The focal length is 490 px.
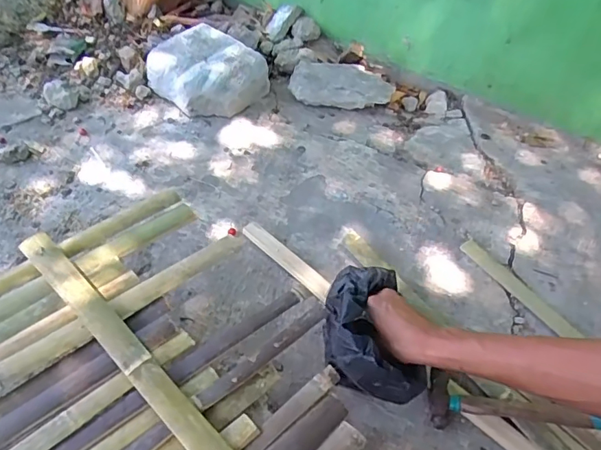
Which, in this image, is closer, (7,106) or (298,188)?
(298,188)

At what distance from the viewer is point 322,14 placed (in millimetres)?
1368

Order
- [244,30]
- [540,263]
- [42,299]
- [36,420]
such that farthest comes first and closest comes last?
[244,30] > [540,263] > [42,299] > [36,420]

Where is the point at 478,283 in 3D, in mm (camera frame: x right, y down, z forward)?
(299, 99, 822)

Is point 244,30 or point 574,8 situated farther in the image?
point 244,30

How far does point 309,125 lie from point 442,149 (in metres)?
0.304

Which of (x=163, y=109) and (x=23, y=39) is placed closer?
(x=163, y=109)

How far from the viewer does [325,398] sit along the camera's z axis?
0.584 m

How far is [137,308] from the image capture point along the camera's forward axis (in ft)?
2.047

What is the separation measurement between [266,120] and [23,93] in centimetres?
58.9

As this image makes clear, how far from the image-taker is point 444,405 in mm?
638

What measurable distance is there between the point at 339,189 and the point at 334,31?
61.6 cm

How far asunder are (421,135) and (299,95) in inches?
12.03

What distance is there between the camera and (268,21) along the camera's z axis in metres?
1.366

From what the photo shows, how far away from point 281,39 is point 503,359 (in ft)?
3.511

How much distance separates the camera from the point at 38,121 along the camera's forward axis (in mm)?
1097

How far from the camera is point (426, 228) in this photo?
907 millimetres

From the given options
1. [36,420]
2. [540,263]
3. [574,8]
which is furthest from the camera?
[574,8]

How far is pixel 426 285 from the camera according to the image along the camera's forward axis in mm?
815

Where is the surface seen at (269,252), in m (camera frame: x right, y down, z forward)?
(-0.052, 0.046, 0.821)

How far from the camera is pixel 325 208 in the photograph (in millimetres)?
927

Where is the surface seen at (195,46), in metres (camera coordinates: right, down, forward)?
(-0.249, -0.422, 1.157)

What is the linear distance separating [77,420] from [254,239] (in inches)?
15.52
